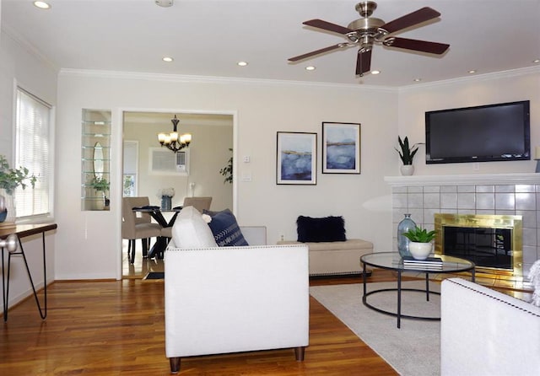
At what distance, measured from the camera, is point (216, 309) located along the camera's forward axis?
6.99 ft

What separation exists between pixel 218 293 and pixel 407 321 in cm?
170

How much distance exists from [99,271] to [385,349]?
337 cm

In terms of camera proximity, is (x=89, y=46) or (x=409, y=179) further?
(x=409, y=179)

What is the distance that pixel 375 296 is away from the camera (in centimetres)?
370

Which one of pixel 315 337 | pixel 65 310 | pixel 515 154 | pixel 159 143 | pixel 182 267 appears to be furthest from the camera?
pixel 159 143

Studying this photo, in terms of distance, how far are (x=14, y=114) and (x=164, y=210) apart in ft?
11.3

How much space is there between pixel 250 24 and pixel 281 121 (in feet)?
5.83

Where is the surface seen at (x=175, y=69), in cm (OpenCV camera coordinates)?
(-110, -138, 434)

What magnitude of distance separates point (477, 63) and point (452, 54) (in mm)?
492

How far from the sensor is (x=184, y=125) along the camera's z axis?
25.3 ft

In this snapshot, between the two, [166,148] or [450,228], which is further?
[166,148]

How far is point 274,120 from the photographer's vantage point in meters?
4.82

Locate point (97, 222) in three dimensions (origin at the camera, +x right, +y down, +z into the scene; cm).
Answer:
(-204, 41, 440)

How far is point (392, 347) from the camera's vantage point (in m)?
2.49

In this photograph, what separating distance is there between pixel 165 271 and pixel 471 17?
10.0 ft

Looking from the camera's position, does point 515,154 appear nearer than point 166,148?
Yes

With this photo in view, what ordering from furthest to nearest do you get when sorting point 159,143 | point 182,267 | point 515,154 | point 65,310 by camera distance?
point 159,143 → point 515,154 → point 65,310 → point 182,267

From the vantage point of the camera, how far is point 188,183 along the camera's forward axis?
300 inches

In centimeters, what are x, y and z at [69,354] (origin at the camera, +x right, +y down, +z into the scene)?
(-129, 107, 239)

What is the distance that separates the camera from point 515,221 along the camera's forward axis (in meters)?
4.29

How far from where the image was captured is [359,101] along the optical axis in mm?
5047

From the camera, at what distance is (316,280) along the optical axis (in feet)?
14.5
